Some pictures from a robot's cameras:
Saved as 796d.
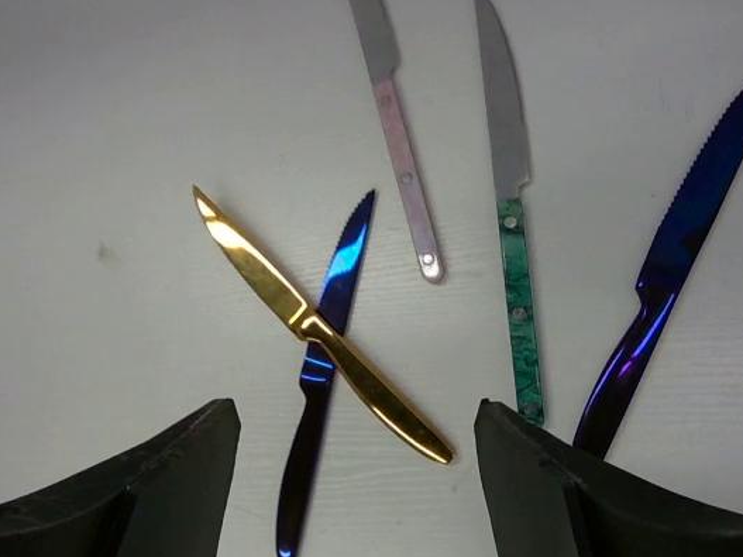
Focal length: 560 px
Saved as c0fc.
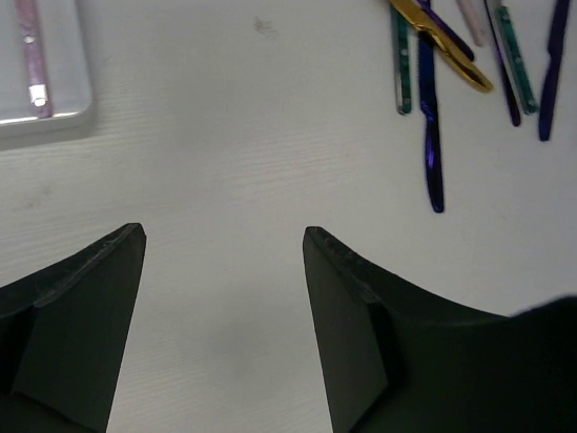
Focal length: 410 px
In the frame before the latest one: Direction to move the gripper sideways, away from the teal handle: left.
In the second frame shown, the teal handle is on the right.
